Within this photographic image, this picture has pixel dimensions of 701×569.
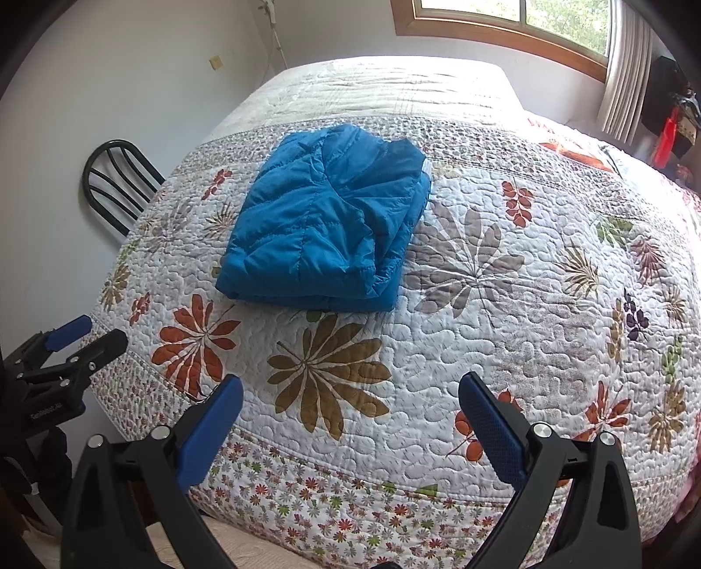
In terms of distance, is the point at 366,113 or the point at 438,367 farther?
the point at 366,113

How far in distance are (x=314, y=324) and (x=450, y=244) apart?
196 millimetres

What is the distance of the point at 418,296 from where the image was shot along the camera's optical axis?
30.3cm

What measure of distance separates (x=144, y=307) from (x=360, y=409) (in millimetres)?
437

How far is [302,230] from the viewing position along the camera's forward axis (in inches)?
10.68

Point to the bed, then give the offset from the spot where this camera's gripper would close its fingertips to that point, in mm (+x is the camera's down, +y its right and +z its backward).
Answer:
(503, 306), offset (-26, 175, -146)

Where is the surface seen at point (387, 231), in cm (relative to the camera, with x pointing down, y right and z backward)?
(-6.3, 3.5, -25.0)

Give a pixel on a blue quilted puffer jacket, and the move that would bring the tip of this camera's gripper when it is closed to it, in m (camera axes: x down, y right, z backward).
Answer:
(326, 225), offset (-0.110, -0.026, -0.139)

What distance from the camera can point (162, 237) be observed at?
19.12 inches

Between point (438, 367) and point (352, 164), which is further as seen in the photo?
point (352, 164)

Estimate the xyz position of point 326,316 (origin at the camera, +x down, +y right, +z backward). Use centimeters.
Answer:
(2.2, -2.9, -31.5)

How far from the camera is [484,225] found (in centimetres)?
32.7

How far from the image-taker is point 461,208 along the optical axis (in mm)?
345

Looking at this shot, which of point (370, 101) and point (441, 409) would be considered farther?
point (370, 101)

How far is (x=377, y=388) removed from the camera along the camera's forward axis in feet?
0.882

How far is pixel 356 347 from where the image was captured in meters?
0.292

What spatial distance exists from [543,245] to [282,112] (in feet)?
2.410

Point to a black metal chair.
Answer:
[118, 184]

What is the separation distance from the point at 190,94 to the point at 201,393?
1649mm

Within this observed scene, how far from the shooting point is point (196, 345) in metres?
0.339
